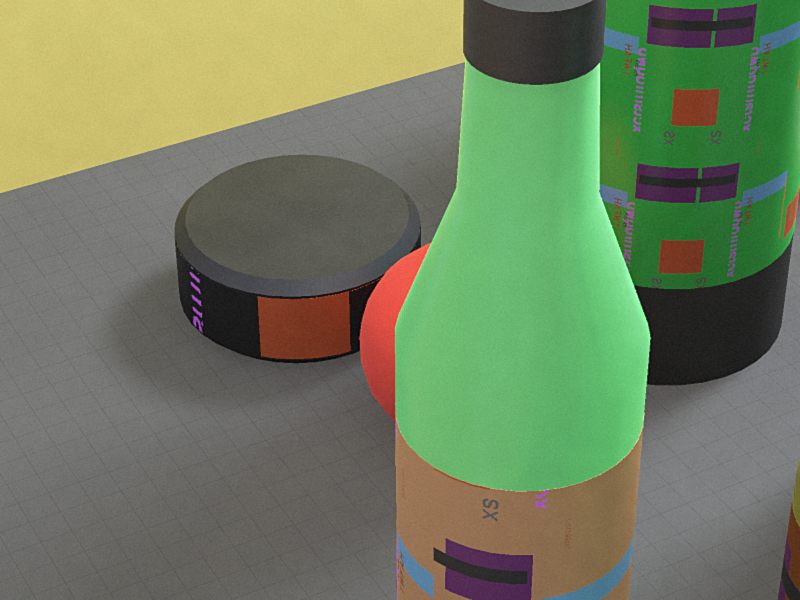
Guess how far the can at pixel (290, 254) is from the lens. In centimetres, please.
69.0 cm
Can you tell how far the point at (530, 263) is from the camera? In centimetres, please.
45.0 cm
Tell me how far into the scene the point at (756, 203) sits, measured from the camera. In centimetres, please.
65.3 cm
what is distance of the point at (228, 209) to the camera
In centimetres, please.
71.2 cm
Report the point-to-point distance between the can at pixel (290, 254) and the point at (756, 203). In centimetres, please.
15.5 cm
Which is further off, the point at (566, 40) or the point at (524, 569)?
the point at (524, 569)
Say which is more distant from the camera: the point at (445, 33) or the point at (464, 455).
the point at (445, 33)
